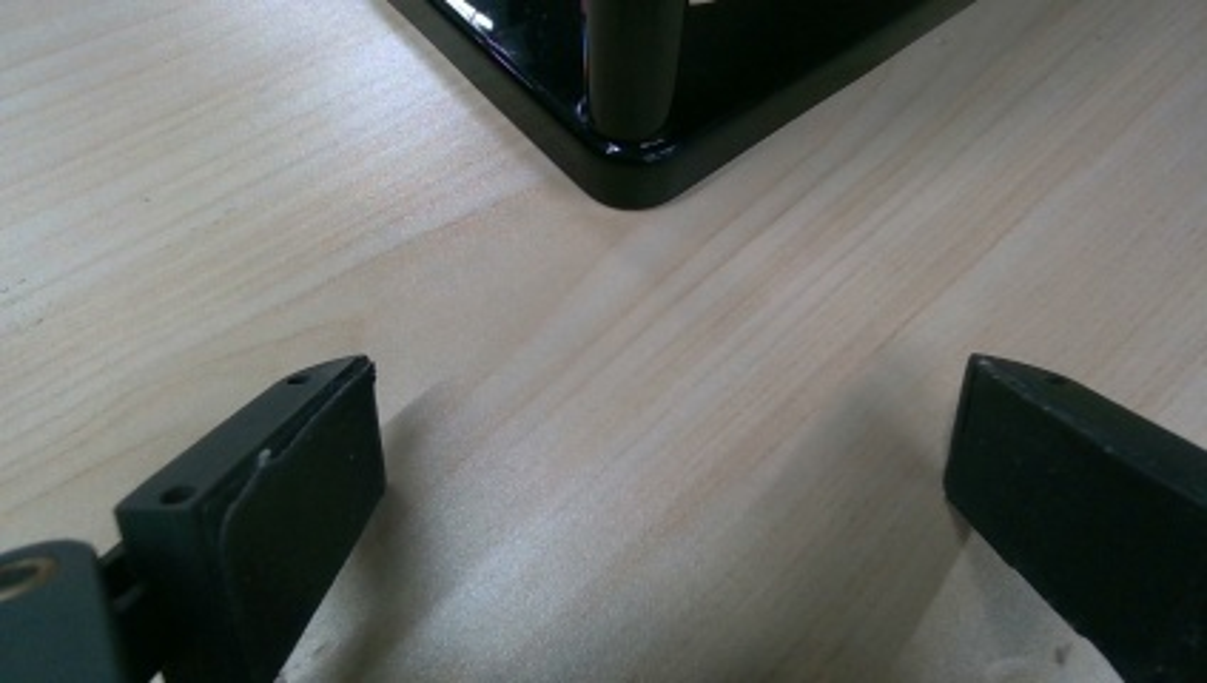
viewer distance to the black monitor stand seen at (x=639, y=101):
0.11 m
